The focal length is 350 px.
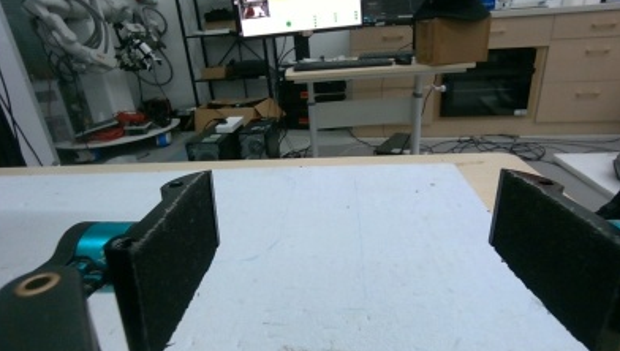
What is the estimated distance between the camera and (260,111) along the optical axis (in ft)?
8.925

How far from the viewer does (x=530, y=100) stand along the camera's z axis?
2412 millimetres

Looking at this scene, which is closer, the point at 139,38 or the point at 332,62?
the point at 332,62

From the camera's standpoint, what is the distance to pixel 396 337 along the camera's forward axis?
0.200 m

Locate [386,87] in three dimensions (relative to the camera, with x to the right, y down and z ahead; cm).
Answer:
(55.1, -63.0, 245.3)

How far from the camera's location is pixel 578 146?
2265mm

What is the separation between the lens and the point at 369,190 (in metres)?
0.380

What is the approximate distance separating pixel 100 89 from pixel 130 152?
0.599m

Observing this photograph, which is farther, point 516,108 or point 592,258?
point 516,108

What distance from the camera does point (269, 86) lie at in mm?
3087

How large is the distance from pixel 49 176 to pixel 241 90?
2.985 m

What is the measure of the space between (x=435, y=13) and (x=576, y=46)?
1560 mm

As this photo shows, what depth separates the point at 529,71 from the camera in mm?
2372

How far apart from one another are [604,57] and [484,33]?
58.24 inches

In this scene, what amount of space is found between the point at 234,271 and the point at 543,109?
280.8 cm

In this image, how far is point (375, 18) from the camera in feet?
5.677

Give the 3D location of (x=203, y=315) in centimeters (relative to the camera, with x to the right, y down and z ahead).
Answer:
(-7.0, 9.3, 22.8)

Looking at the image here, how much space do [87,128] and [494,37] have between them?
10.698ft

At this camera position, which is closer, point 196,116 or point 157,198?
point 157,198

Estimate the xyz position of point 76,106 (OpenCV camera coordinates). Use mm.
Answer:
(-1981, -585, 2945)

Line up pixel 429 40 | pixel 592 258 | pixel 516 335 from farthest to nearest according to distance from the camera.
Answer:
pixel 429 40 → pixel 516 335 → pixel 592 258

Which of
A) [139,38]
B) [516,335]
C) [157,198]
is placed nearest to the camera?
[516,335]

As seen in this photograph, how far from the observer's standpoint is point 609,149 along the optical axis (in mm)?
2169
